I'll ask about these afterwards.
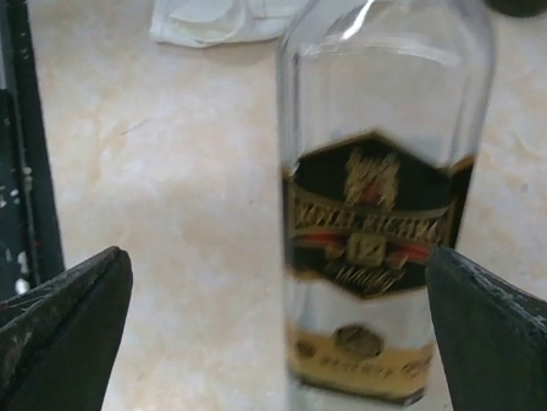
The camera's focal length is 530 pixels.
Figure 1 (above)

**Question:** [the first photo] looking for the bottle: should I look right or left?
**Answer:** right

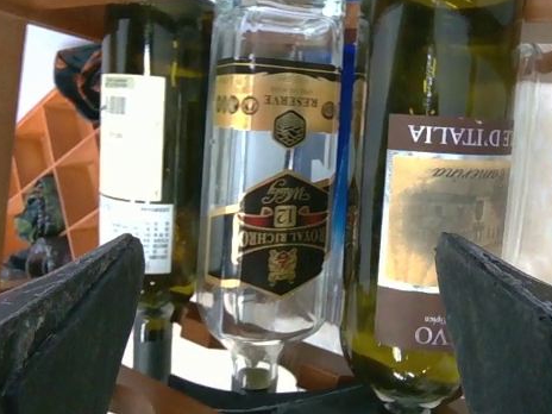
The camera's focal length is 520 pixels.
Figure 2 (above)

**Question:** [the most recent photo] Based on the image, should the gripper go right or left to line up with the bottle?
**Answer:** right

